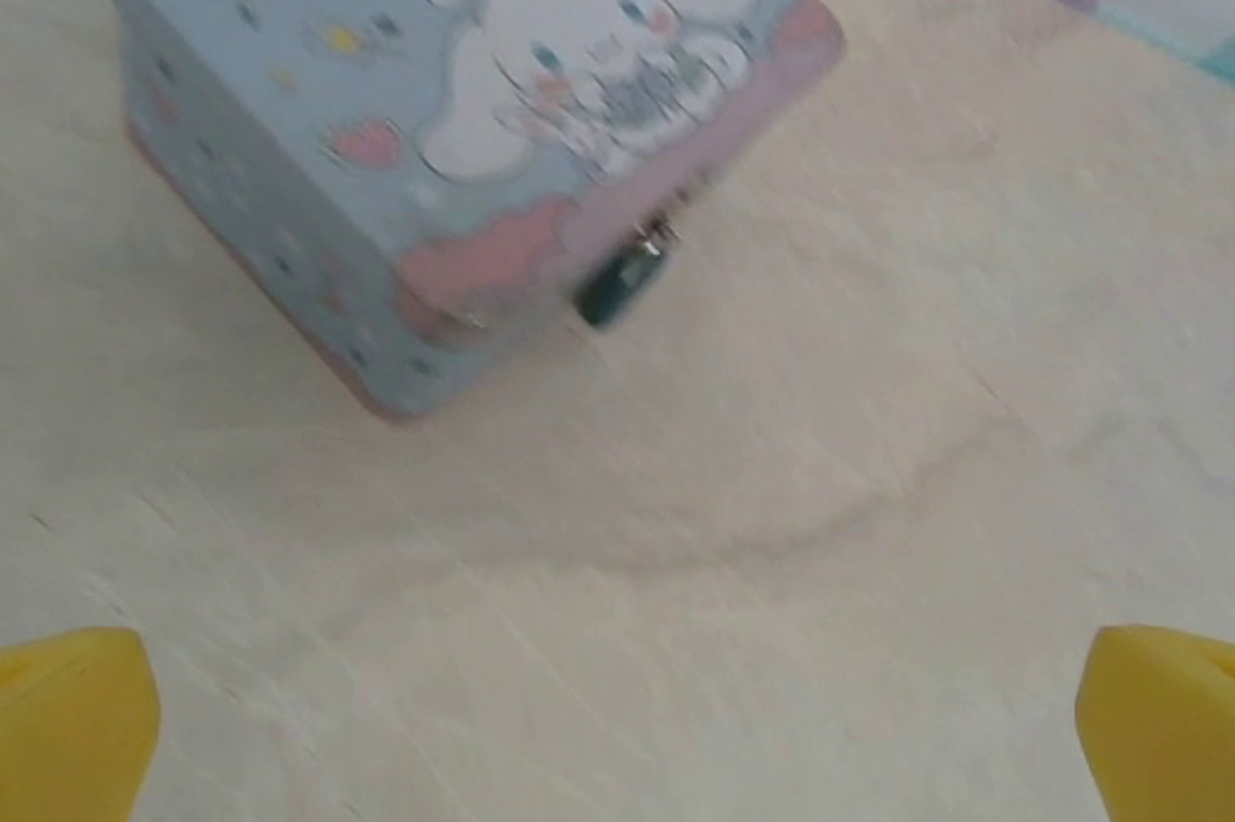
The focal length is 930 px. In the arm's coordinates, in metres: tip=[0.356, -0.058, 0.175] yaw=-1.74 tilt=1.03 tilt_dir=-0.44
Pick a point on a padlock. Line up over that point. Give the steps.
Padlock: at (628, 283)
Where the gripper would land: (348, 776)
Gap right in the picture ≈ 0.060 m
Gap up in the picture ≈ 0.134 m
Picture right, in the arm's axes = (cos(yaw), sin(yaw)) = (cos(-1.74), sin(-1.74)) = (-0.168, -0.986)
Picture up, in the arm's axes = (-sin(yaw), cos(yaw)) = (0.986, -0.168)
Move = gap right * picture right + gap up * picture up = 0.060 * (-0.168, -0.986) + 0.134 * (0.986, -0.168) = (0.122, -0.082) m
Goal = tip + move = (0.356, -0.058) + (0.122, -0.082) = (0.478, -0.140) m
Length of the move = sqrt(0.122^2 + (-0.082)^2) = 0.147 m
Lined up before the move (within 0.02 m)? 0.147 >= 0.02, so no
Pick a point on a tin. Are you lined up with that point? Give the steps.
Tin: at (458, 67)
Where the gripper would land: (348, 776)
Gap right in the picture ≈ -0.007 m, after correcting for the viewing angle (in raw pixels, the point is right of the landing spot)
Gap up in the picture ≈ 0.150 m
Picture right, in the arm's axes = (cos(yaw), sin(yaw)) = (cos(-1.74), sin(-1.74)) = (-0.168, -0.986)
Picture up, in the arm's axes = (-sin(yaw), cos(yaw)) = (0.986, -0.168)
Move = gap right * picture right + gap up * picture up = -0.007 * (-0.168, -0.986) + 0.150 * (0.986, -0.168) = (0.149, -0.018) m
Goal = tip + move = (0.356, -0.058) + (0.149, -0.018) = (0.505, -0.076) m
Length of the move = sqrt(0.149^2 + (-0.018)^2) = 0.150 m
Lined up (within 0.02 m)? 0.150 >= 0.02, so no
